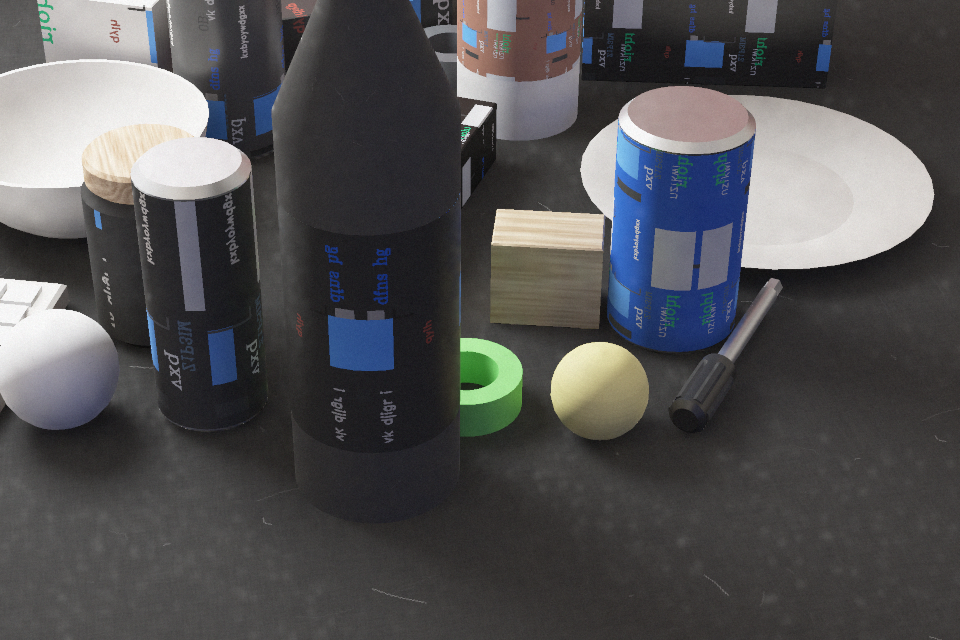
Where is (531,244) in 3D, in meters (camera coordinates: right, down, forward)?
(0.026, -0.038, 0.877)

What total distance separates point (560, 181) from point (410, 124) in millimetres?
363

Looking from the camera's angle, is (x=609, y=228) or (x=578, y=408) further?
(x=609, y=228)

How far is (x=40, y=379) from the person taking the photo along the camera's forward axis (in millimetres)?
792

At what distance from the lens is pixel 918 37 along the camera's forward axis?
1195 mm

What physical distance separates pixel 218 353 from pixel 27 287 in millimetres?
154

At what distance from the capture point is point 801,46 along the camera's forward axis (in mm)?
1114

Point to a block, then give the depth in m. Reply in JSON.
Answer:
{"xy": [547, 268], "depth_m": 0.882}

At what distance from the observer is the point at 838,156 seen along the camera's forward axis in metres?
1.039

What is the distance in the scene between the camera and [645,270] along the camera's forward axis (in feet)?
2.807

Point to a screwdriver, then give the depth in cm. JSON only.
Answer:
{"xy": [719, 368], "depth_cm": 84.0}

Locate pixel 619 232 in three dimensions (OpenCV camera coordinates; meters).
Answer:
(0.069, -0.043, 0.861)

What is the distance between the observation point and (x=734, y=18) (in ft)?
3.627

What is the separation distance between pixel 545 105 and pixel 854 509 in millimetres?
371

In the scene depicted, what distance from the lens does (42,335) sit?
797 mm

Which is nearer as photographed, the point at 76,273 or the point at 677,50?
the point at 76,273

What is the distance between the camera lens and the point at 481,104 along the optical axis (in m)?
1.023

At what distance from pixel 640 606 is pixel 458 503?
10.1 cm

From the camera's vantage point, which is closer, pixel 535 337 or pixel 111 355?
pixel 111 355
